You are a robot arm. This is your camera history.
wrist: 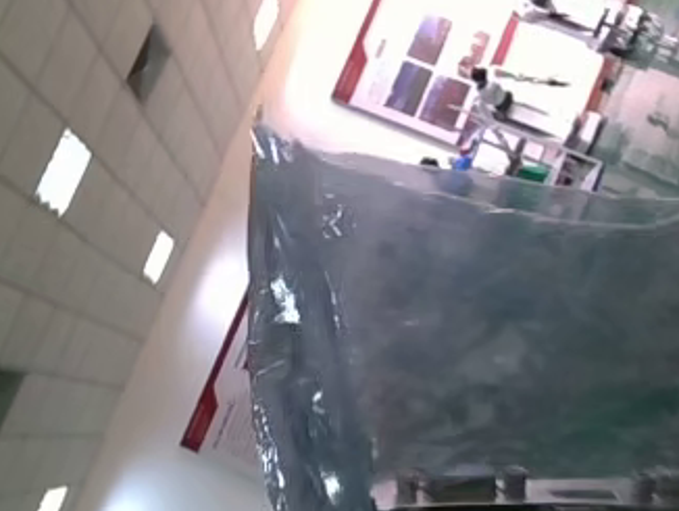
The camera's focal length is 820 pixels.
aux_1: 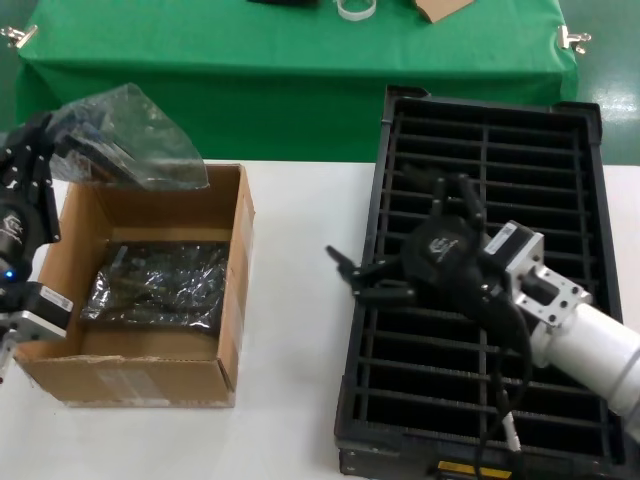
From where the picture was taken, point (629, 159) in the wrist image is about 6.2 m away.
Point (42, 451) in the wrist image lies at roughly 6.9 m from the camera.
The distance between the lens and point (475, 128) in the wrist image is 8.2 m.
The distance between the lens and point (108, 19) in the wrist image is 5.6 m.
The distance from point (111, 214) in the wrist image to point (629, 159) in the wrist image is 4.0 m.
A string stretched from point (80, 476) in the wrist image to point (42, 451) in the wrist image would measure 1.1 m.
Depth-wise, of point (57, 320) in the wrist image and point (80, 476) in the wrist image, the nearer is point (57, 320) in the wrist image.
